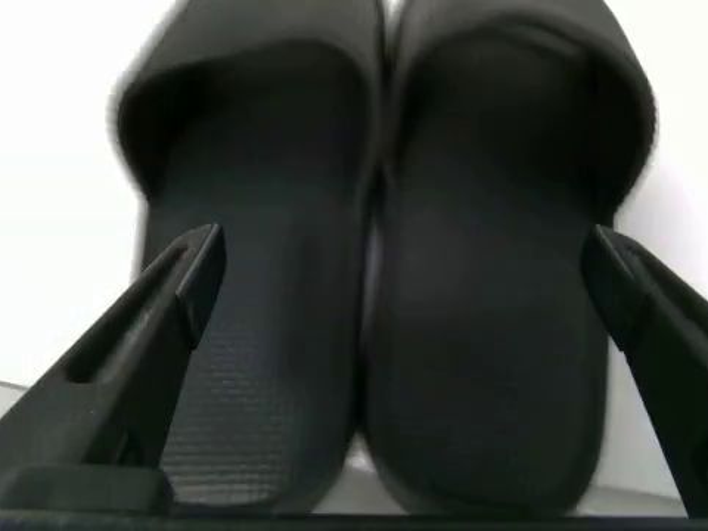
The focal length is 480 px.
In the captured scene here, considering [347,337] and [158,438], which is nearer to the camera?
[158,438]

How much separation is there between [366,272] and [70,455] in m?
0.11

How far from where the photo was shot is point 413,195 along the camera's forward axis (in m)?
0.17

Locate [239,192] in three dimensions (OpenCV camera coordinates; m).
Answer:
(-0.041, -0.027, 0.177)

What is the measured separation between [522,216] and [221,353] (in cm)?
11.2

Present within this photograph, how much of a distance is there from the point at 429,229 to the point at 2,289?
158mm

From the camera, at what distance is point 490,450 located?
14.4 centimetres

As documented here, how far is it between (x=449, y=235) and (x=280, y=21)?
0.09 meters

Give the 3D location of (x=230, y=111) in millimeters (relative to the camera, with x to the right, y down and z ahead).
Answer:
(-46, -58, 183)

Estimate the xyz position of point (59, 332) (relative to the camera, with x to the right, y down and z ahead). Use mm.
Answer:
(-104, 24, 175)

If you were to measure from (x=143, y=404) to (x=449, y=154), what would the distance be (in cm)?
13.2

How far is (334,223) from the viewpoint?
0.17 metres

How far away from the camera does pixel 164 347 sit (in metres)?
0.10

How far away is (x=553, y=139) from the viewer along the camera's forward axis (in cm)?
17.1

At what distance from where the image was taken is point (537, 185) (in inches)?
6.72

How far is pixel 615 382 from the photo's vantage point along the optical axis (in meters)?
0.16

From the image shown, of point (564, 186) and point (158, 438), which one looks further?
point (564, 186)

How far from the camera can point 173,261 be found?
0.11 meters

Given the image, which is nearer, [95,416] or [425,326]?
[95,416]

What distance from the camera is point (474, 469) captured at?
0.14 m

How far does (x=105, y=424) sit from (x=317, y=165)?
123mm
